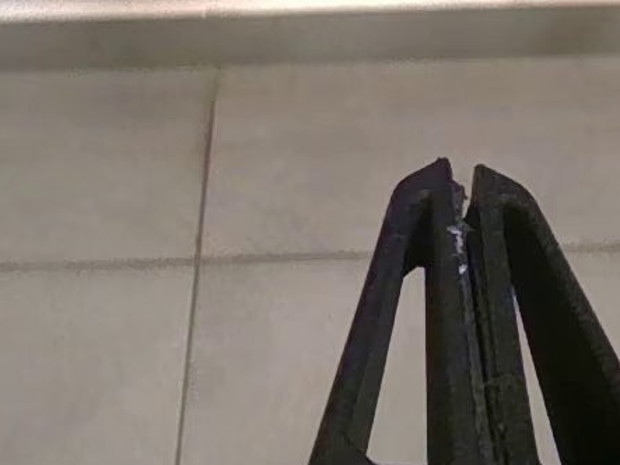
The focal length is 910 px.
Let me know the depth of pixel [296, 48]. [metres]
0.959 m
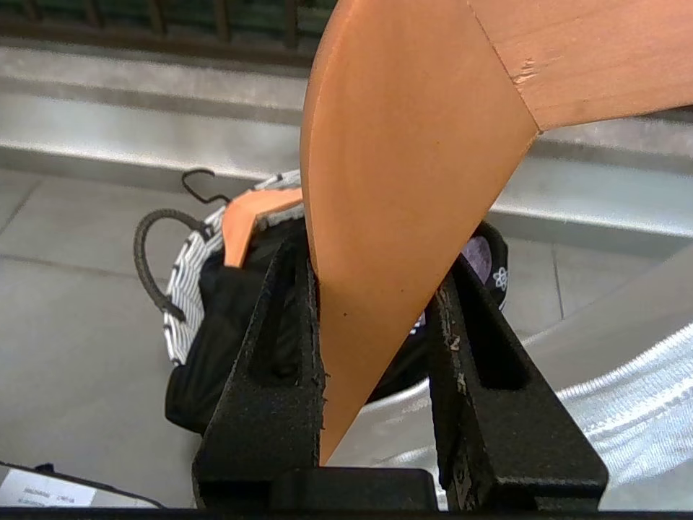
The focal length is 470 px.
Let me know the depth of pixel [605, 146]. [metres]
0.802 m
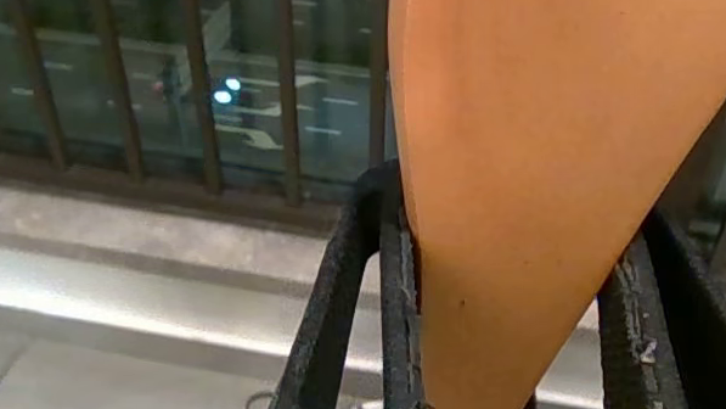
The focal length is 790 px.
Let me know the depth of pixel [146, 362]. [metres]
1.405 m
